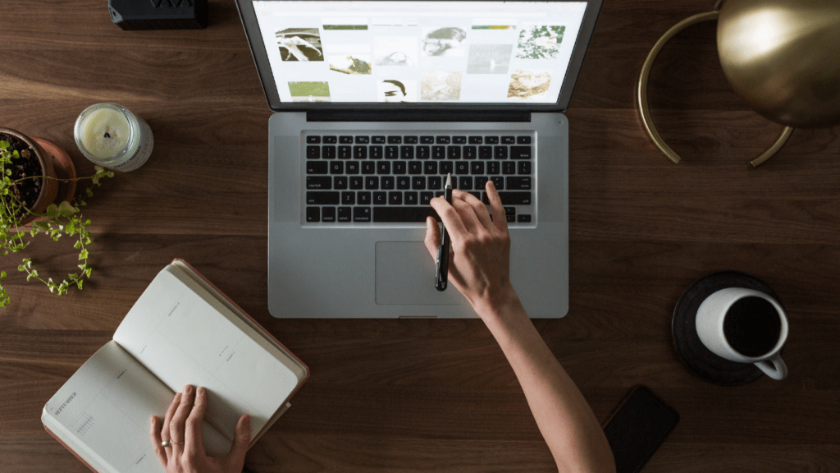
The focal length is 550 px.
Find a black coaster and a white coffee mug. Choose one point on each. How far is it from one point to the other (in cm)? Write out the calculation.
Black coaster: at (691, 337), depth ≈ 66.5 cm
White coffee mug: at (744, 328), depth ≈ 61.6 cm
Gap across the image ≈ 4.0 cm
Depth gap = 66.5 − 61.6 = 4.9 cm
Total distance = √(gap across the image² + depth gap²) = √(4.0² + 4.9²) = 6.3 cm
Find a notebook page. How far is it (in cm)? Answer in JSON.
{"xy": [205, 355], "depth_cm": 62.5}
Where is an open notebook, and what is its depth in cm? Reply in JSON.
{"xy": [162, 370], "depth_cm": 63.5}
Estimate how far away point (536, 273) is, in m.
0.667
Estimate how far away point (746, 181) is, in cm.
69.2
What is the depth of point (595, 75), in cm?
70.5
